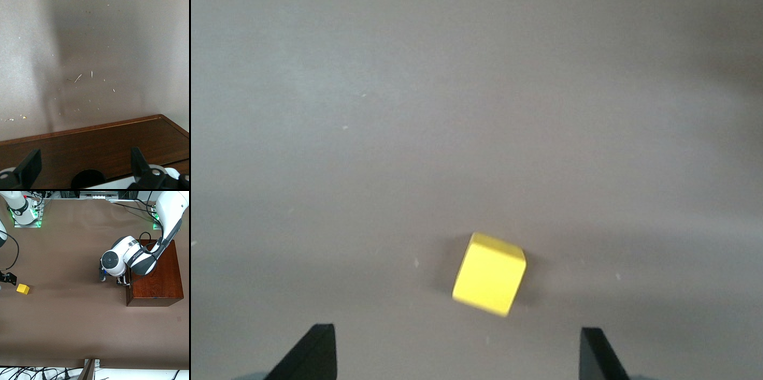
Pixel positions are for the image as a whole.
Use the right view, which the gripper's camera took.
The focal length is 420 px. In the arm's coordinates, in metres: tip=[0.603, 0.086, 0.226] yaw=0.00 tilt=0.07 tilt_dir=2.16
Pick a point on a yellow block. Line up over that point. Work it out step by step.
Yellow block: pixel (489, 274)
Spot straight below the gripper: (484, 244)
Offset right in the picture ~ 0.004 m
Offset up in the picture ~ -0.023 m
Picture right, in the arm's axes = (cos(yaw), sin(yaw)) = (cos(0.00), sin(0.00)) = (1.000, 0.000)
Picture up, in the arm's axes = (-sin(yaw), cos(yaw)) = (0.000, 1.000)
Move = offset right * picture right + offset up * picture up = 0.004 * (1.000, 0.000) + (-0.023) * (0.000, 1.000) = (0.004, -0.023) m
New position = tip + move = (0.603, 0.086) + (0.004, -0.023) = (0.607, 0.063) m
Length of the move = sqrt(0.004**2 + (-0.023)**2) = 0.023 m
Lined up to begin with (within 0.02 m)? 0.023 >= 0.02, so no
